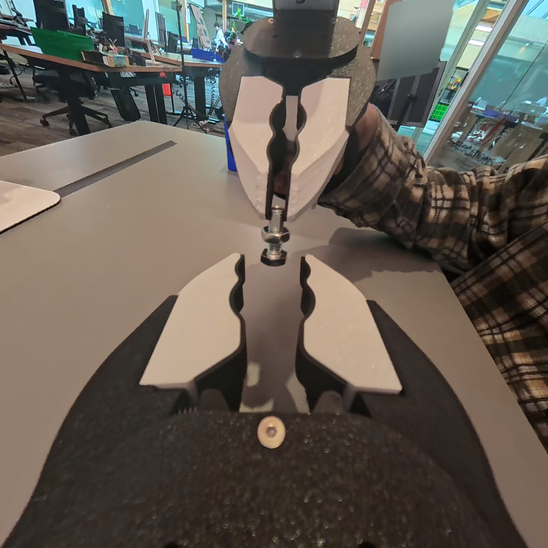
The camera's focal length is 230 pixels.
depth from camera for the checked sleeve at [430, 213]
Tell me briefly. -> 12.3 inches.
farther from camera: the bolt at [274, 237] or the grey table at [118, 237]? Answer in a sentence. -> The grey table is the farther one.
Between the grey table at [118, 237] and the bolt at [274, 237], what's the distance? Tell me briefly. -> Roughly 10.5 inches in a straight line.
